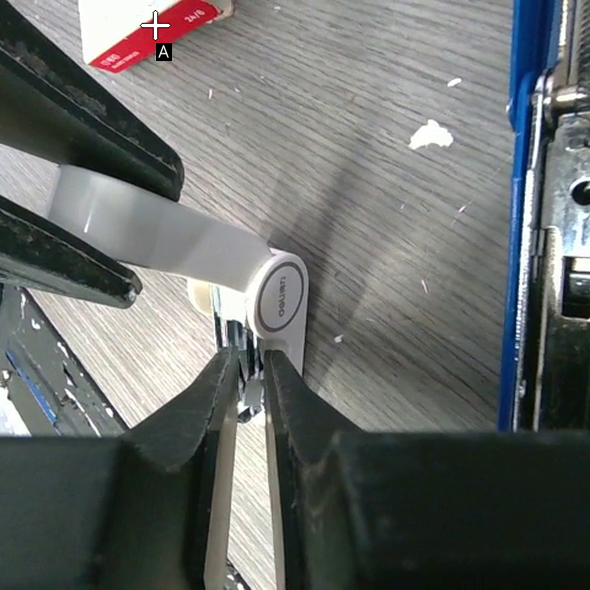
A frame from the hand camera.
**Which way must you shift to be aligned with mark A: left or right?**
Left.

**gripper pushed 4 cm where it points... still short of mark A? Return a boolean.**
True

